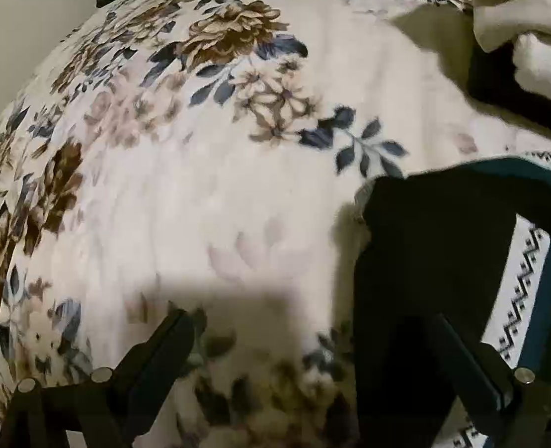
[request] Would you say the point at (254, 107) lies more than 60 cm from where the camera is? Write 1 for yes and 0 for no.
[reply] 0
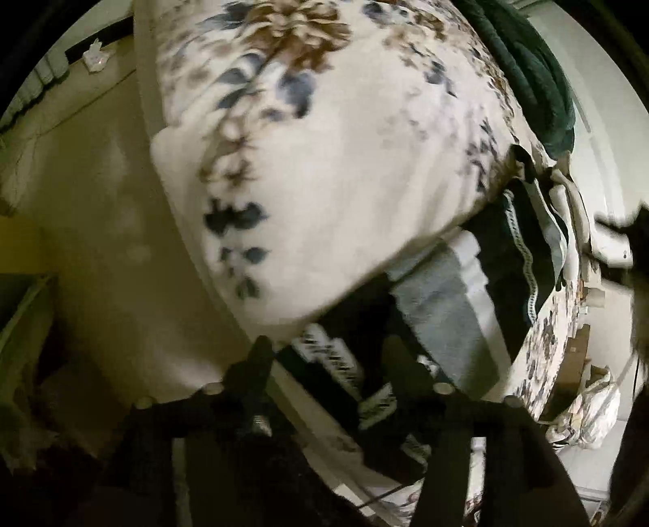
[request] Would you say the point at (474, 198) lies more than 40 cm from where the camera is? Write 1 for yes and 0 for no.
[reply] 0
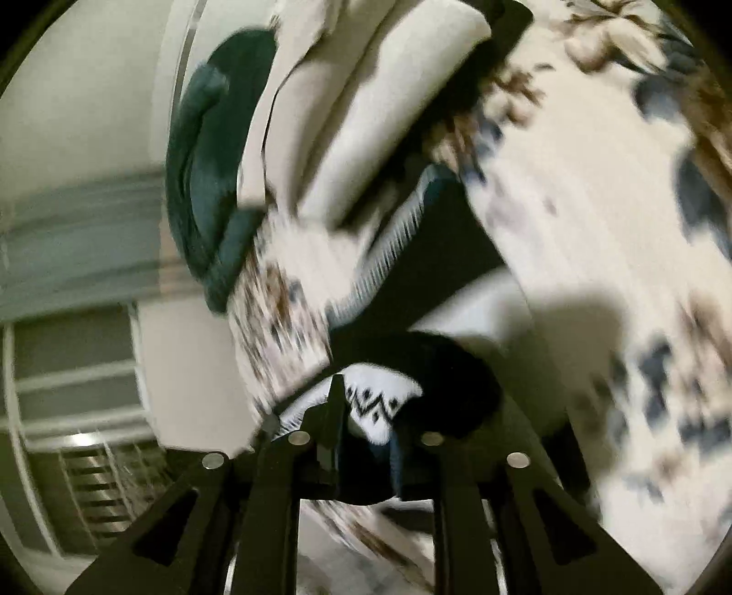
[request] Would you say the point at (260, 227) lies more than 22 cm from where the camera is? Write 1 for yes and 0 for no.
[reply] 1
